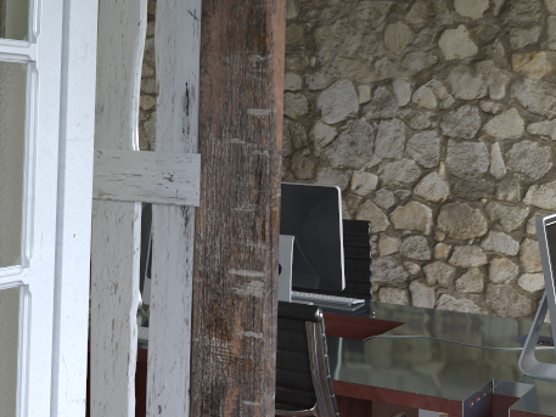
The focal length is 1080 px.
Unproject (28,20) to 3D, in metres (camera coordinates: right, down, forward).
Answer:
(-0.48, -0.36, 2.03)

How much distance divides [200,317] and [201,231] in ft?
0.63

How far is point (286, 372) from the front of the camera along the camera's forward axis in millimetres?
2782

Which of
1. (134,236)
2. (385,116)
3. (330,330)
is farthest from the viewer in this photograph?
(385,116)

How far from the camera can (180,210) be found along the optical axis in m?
2.46

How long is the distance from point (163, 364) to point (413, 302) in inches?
115

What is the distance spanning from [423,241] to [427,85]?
2.43ft

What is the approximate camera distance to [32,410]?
6.95 feet

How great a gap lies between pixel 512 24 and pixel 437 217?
0.97 metres

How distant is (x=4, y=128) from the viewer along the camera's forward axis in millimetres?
1993

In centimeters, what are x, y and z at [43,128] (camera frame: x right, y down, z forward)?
(-46, -16, 207)

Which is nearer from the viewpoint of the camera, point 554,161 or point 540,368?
point 540,368

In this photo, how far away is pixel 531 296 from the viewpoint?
5.04m

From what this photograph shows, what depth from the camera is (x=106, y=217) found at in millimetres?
2556

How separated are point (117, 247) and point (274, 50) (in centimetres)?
61

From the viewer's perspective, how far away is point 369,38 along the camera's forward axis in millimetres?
5278

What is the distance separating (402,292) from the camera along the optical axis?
5296mm

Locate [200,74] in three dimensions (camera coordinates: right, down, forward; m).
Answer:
(-0.18, -0.30, 2.43)

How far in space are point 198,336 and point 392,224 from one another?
9.67ft

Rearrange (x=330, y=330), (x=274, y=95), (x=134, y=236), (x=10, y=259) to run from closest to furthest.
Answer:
(x=10, y=259) < (x=274, y=95) < (x=134, y=236) < (x=330, y=330)

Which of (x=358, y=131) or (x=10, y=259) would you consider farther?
(x=358, y=131)

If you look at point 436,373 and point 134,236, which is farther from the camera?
point 436,373

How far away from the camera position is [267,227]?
7.75ft
